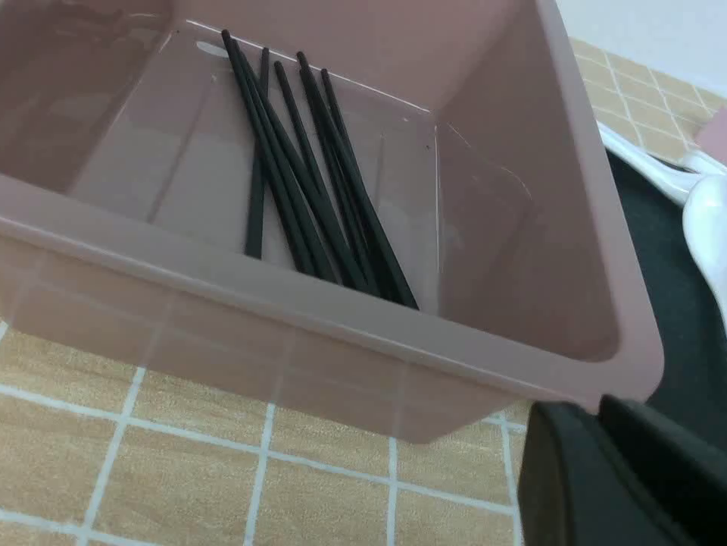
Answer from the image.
Find the depth of the spot at [181, 453].
Answer:
22.2 cm
Find the depth of the spot at [363, 408].
Answer:
23.6 cm
Find the depth of the spot at [479, 32].
Answer:
38.4 cm
Find the depth of the spot at [586, 266].
Answer:
22.9 cm
Find the depth of the spot at [281, 105].
Answer:
37.9 cm
Find the depth of the spot at [35, 61].
Answer:
23.3 cm
